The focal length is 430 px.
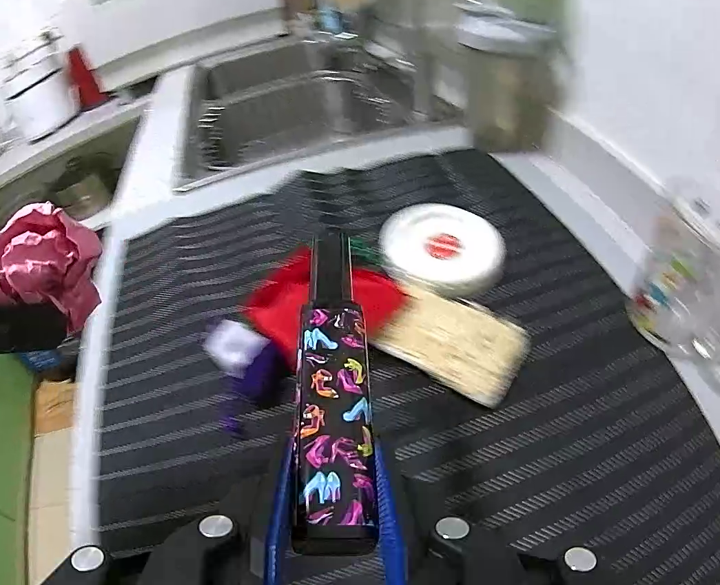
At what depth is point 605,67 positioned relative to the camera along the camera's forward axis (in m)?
0.331

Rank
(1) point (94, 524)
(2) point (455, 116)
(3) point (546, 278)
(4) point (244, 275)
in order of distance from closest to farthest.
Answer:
(1) point (94, 524), (3) point (546, 278), (4) point (244, 275), (2) point (455, 116)

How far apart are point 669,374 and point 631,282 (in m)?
0.095

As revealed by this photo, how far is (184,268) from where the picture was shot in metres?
0.379

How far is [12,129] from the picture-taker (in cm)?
111.7

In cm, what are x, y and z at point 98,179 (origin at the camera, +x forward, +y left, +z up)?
(125.1, 90.4, 42.6)

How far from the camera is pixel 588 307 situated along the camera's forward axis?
12.05 inches

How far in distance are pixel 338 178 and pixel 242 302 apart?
0.606 ft

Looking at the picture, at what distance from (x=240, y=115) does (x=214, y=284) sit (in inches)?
20.55

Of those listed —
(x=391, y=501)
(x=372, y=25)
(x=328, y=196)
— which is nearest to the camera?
(x=391, y=501)

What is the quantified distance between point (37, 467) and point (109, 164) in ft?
3.757

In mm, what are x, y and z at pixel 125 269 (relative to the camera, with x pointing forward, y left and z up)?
(394, 242, 29)

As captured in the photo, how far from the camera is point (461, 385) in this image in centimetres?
25.6

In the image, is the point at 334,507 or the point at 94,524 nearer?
the point at 334,507

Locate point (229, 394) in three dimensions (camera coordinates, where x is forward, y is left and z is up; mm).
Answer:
(281, 91, -71)

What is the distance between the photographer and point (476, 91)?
0.434m

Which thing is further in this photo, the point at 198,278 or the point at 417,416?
the point at 198,278

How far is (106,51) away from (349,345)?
3.980 feet

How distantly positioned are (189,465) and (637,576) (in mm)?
297

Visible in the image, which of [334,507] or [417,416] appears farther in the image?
[417,416]

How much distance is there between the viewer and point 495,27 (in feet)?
1.190

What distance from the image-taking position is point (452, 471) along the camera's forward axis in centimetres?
23.2

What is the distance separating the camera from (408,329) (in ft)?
0.920
